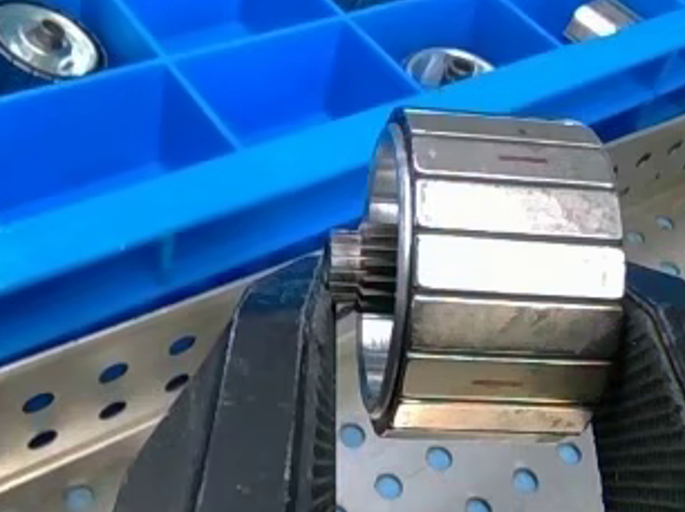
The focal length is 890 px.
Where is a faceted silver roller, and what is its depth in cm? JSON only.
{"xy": [500, 269], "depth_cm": 8.6}
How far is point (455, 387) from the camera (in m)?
0.089
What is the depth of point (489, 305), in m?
0.085
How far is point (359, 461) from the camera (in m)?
0.195
